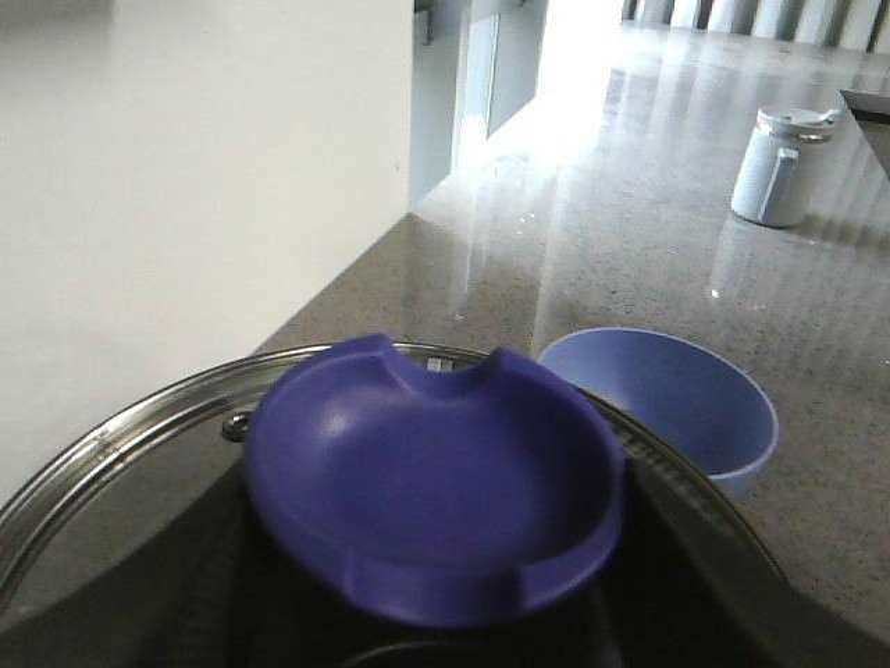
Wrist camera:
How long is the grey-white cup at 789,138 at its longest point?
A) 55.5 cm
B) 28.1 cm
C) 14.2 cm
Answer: C
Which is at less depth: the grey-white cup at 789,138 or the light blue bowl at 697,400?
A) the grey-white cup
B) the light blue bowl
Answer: B
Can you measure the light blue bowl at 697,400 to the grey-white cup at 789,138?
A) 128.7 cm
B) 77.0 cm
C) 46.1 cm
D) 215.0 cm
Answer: C
